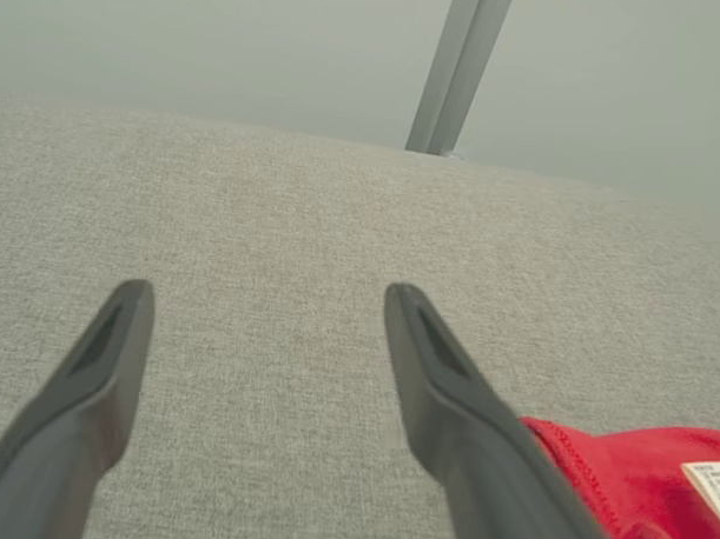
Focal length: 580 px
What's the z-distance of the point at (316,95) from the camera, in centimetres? That's 74 cm.
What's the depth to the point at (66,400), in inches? The point at (66,400) sits about 3 in away.
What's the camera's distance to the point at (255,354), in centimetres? I'd say 23 cm.
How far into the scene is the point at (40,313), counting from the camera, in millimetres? It's 216 mm away.
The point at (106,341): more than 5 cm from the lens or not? Yes
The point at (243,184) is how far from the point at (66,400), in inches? They're about 11 in apart.
